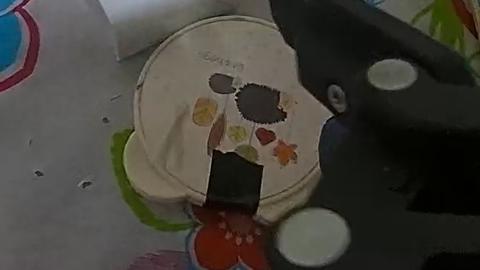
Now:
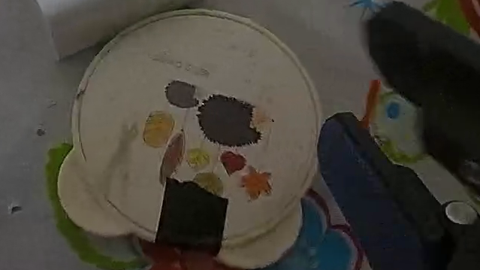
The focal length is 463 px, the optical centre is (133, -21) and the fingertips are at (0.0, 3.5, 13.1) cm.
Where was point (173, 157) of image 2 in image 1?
[217, 133]
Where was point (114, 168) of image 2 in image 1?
[170, 144]
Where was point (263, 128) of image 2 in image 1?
[288, 109]
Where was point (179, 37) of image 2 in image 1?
[219, 39]
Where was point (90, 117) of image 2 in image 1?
[148, 104]
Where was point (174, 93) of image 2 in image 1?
[216, 82]
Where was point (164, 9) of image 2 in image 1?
[206, 16]
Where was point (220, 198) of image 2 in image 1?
[256, 165]
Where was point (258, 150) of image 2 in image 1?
[285, 126]
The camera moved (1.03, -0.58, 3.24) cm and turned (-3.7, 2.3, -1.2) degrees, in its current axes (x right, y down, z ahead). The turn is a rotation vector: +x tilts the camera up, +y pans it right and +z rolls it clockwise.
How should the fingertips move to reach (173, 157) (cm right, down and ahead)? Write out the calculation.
In image 1: (217, 133)
Lens distortion: large, but it has little effect on this depth
With the camera's turn undone = (217, 133) rotated by (3.7, -2.3, 1.2) degrees = (194, 101)
Disparity in y = 101 - 157 = -56 px
Pixels from centre = 101 - (-21) = 122 px
Depth = (focal length * move down - pixels from centre * move ahead) / disparity = (463 * (-0.58) - 122 * 3.24) / (-56) = (-268.54 - 395.28) / (-56) = -663.82 / (-56) = 11.9 cm
Right of the camera ≈ 1.1 cm
Down from the camera ≈ 4.8 cm
From the fingertips = (right, down, depth) - fingertips = (1.1, 4.8, 11.9) - (0.0, 3.5, 13.1) = (1.1, 1.3, -1.2) cm
If I closed now, would that point be between the fingertips? yes
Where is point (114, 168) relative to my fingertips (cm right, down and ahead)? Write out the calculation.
In image 1: (170, 144)
Lens distortion: large, but it has little effect on this depth
With the camera's turn undone = (170, 144) rotated by (3.7, -2.3, 1.2) degrees = (148, 111)
Disparity in y = 111 - 168 = -57 px
Pixels from centre = 111 - (-21) = 132 px
Depth = (focal length * move down - pixels from centre * move ahead) / disparity = (463 * (-0.58) - 132 * 3.24) / (-57) = (-268.54 - 427.68) / (-57) = -696.22 / (-57) = 12.2 cm
Right of the camera ≈ -0.5 cm
Down from the camera ≈ 5.3 cm
From the fingertips = (right, down, depth) - fingertips = (-0.5, 5.3, 12.2) - (0.0, 3.5, 13.1) = (-0.5, 1.8, -0.9) cm
If I closed now, would that point be between the fingertips? maybe
